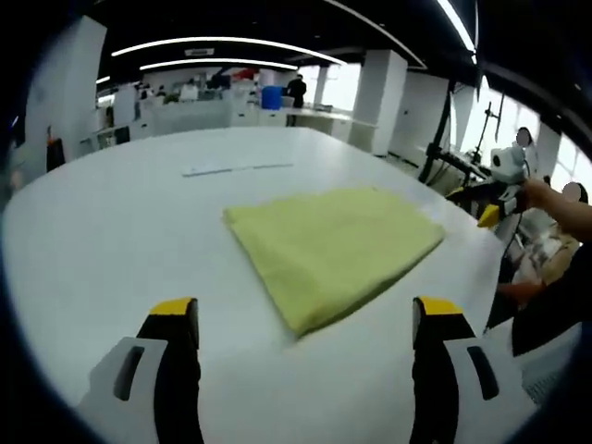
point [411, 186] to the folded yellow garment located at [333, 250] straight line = 458 mm
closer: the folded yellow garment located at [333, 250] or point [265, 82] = the folded yellow garment located at [333, 250]
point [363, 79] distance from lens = 3638 mm
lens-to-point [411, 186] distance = 571 mm
